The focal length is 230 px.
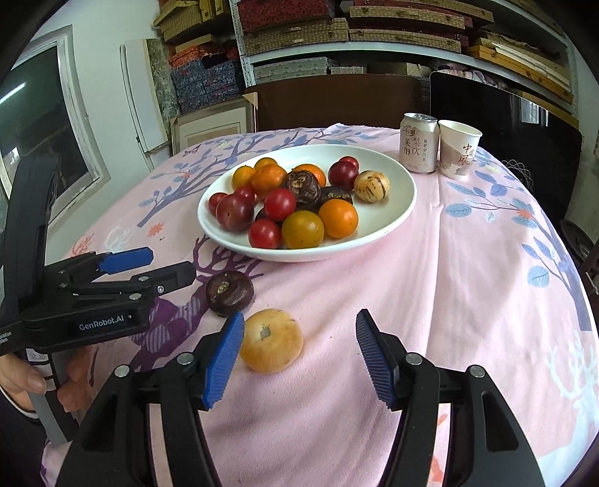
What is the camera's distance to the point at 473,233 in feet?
0.657

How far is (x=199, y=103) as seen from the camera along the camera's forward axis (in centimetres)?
116.1

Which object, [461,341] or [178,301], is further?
[178,301]

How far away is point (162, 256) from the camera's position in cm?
24.6

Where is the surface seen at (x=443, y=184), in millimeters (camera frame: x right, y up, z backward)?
(206, 102, -277)

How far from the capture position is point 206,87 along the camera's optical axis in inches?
42.21

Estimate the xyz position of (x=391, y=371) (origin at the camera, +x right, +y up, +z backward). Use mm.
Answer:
(32, -41, -70)

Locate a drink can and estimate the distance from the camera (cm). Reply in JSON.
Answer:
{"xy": [418, 142], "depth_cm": 27.9}

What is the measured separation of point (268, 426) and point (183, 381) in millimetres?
85

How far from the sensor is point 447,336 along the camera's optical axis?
135 mm

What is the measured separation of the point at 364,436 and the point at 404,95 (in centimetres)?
115.3

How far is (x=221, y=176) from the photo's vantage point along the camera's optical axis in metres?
0.303

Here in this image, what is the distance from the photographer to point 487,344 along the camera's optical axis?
0.119 m

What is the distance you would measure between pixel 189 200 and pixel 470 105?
1081 mm

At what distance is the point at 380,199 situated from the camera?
24.4cm

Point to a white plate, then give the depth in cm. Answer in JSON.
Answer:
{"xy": [397, 195], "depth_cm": 24.2}

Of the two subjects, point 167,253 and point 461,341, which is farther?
point 167,253

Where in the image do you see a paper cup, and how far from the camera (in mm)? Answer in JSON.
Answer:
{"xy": [459, 150], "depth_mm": 251}

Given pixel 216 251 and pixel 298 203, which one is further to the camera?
pixel 216 251

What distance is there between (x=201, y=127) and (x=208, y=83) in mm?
317
